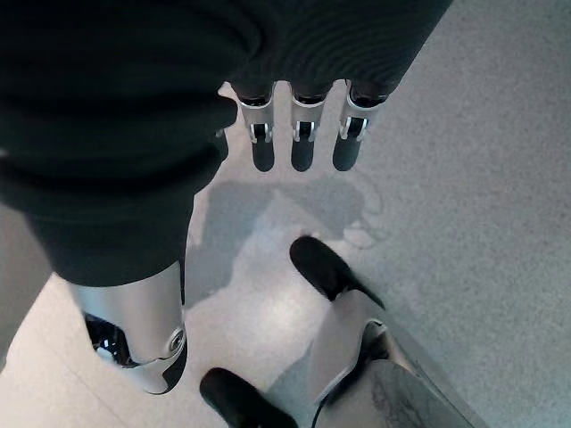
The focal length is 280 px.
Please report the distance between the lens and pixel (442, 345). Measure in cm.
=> About 47.4 centimetres.
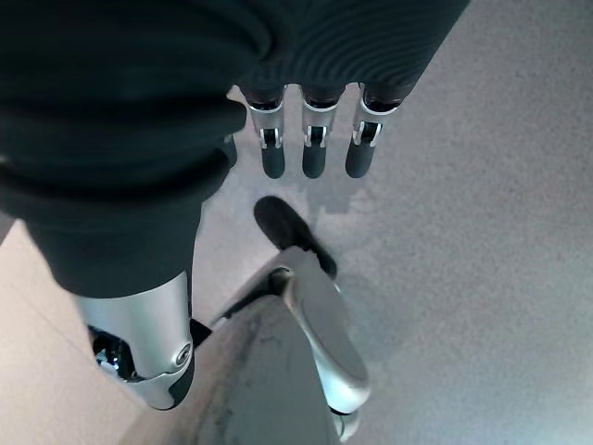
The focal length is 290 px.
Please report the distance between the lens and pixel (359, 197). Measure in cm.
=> About 53.0 centimetres.
